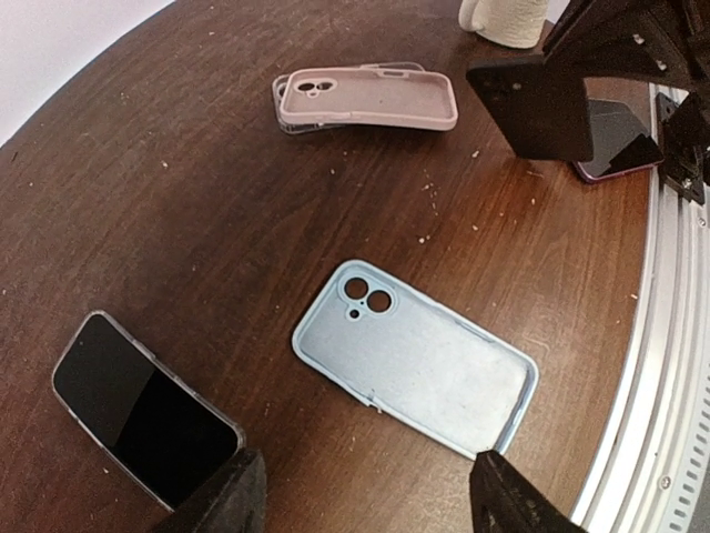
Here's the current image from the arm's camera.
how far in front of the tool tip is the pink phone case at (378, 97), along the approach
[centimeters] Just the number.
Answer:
28.2
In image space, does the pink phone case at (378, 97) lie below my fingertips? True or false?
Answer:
false
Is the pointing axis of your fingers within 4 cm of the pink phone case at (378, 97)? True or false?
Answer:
false
